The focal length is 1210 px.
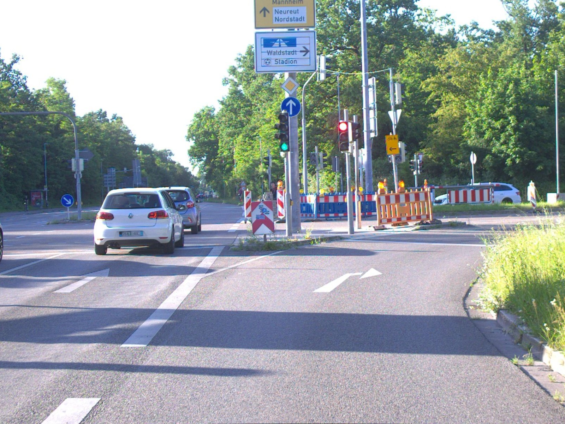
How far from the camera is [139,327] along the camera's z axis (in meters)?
13.4

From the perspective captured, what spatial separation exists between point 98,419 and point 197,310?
716 cm

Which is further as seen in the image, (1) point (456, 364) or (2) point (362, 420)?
(1) point (456, 364)

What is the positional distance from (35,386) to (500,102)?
72.3 metres

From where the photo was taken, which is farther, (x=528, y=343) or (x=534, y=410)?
(x=528, y=343)

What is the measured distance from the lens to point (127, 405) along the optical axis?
28.3 feet

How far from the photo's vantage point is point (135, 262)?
79.0 ft

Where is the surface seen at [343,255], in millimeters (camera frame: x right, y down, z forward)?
(1270, 916, 25388)

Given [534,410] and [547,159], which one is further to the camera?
[547,159]

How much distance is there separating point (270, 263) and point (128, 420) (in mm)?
15658

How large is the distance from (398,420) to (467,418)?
0.48 m

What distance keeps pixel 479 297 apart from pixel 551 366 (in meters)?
6.44

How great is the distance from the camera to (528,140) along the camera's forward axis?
257 ft

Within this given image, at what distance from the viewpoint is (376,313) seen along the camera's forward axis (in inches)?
582

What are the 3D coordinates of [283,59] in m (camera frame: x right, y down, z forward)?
(0.03, -4.42, 35.26)

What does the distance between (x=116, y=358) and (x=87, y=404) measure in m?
2.37

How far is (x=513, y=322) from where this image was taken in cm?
1327

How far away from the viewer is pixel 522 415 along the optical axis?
811 centimetres

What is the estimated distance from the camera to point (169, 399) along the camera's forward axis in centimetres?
881

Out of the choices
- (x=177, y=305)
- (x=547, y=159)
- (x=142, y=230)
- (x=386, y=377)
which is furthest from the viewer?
(x=547, y=159)

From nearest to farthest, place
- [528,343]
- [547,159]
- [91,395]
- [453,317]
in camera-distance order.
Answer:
[91,395], [528,343], [453,317], [547,159]

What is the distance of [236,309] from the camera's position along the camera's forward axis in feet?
50.1

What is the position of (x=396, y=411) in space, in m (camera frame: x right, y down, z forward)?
(0.79, 1.37, 8.38)
